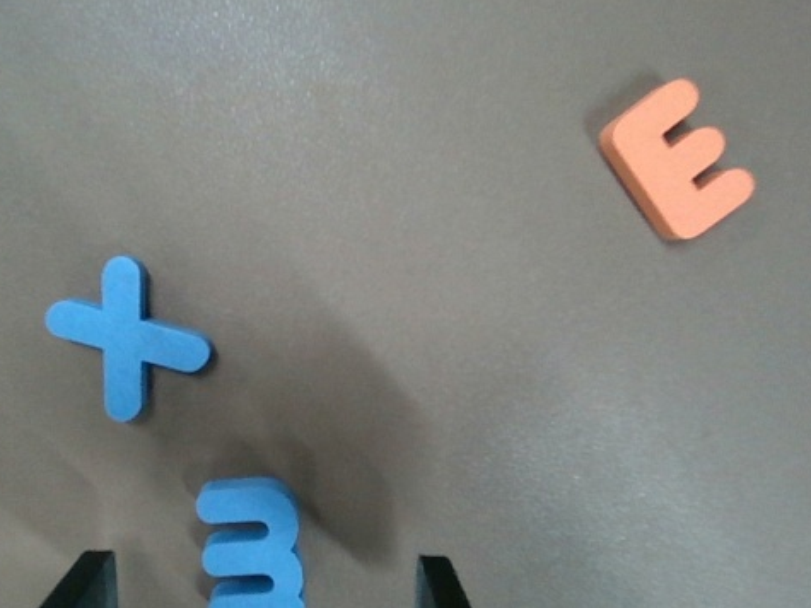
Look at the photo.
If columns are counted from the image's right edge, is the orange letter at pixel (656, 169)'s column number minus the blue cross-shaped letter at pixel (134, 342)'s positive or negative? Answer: negative
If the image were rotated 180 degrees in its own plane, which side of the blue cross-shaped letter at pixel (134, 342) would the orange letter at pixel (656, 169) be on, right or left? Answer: left
